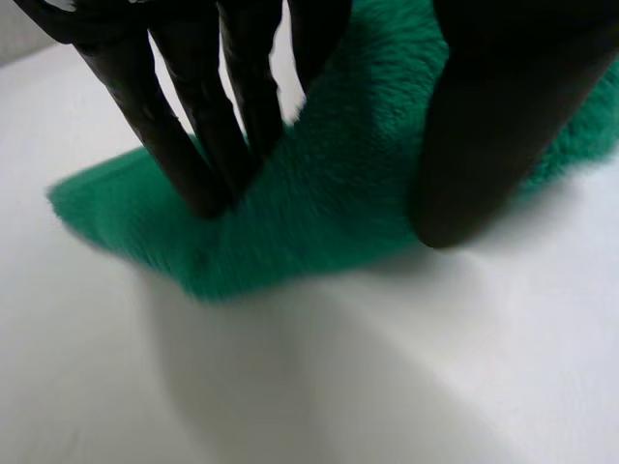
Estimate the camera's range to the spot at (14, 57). 0.49 meters.
